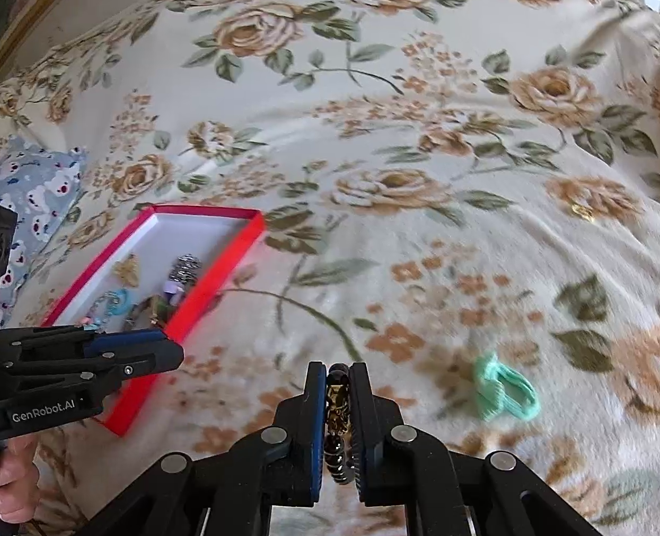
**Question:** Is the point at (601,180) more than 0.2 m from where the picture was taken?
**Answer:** yes

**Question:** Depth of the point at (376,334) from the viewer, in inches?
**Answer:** about 9.4 in

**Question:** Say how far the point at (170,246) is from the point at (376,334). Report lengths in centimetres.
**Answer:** about 30.8 cm

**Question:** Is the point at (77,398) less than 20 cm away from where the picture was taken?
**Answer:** yes

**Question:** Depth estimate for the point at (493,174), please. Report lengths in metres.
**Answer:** about 0.378 m

